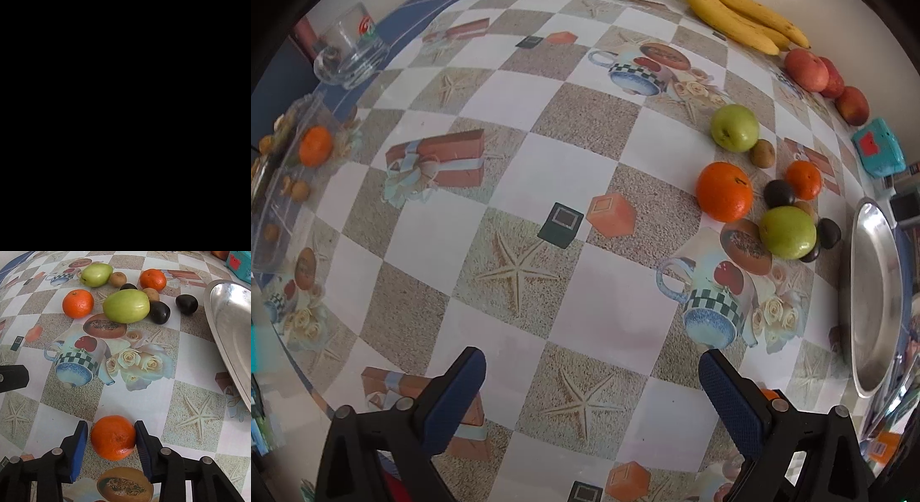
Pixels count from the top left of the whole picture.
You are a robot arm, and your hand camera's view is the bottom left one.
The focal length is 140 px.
Can the hand, opened 1 centimetre, get around the orange @ (113, 441)?
A. No B. Yes

A

What's the z-distance of the orange @ (113, 441) from the camera?
A. 31.0 centimetres B. 9.9 centimetres C. 55.1 centimetres D. 17.5 centimetres

B

